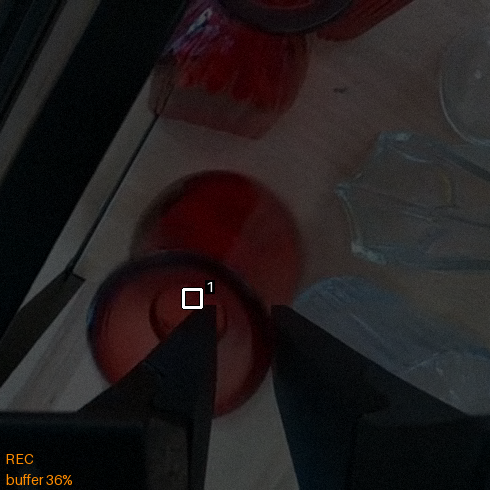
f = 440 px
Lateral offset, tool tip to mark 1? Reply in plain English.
The arm's lateral step to align the jaws with mark 1 is 1.4 cm left.
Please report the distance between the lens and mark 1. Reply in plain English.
From the lens, mark 1 is about 10.6 cm away.
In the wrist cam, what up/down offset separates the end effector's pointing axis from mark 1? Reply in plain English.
The up/down offset of mark 1 from the tool axis, in the end effector's frame, is 0.8 cm up.
